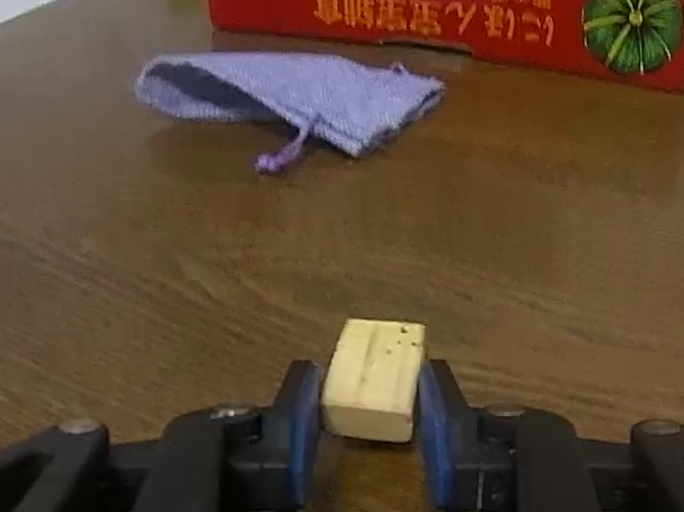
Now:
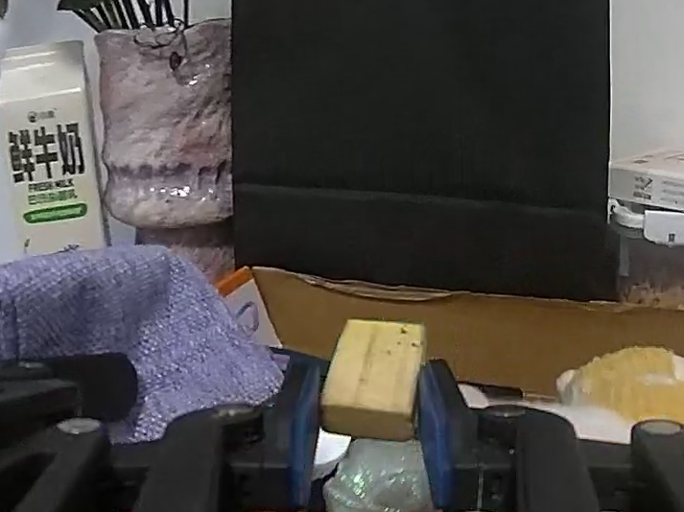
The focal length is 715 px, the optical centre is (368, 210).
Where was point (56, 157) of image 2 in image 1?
out of view
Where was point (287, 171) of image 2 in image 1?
out of view
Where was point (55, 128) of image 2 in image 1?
out of view
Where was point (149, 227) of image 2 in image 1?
out of view
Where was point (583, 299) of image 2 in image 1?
out of view
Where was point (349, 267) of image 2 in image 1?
out of view
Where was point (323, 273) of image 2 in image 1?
out of view
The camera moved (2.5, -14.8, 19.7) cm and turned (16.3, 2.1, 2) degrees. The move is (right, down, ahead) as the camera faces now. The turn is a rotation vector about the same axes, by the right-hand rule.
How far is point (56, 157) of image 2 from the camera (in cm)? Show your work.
Same point in image 1: out of view, so can't triangulate
Estimated depth: about 50.0 cm
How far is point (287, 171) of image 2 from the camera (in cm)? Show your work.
Same point in image 1: out of view, so can't triangulate
Estimated depth: about 47.8 cm
